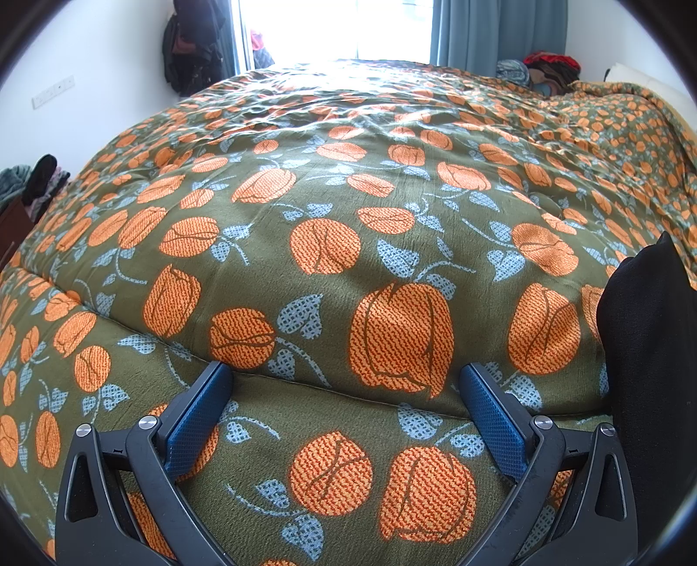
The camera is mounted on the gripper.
From the lens, the point at column 238, row 276 is about 0.118 metres away.
From where the picture was taken, the point at column 408, row 347 is about 0.097 metres away.
Going straight from the point at column 396, row 335 to the point at column 453, row 100 covers 0.573 metres.
Measured from the camera, the point at column 396, row 335 is 0.100 metres away.
The distance between the lens and the point at column 453, row 100 is 0.434 metres.
Given the point at column 137, row 224 and the point at column 456, row 332, the farther one from the lens is the point at column 137, row 224.
The scene depth at the point at column 276, row 214 is 0.149 metres.
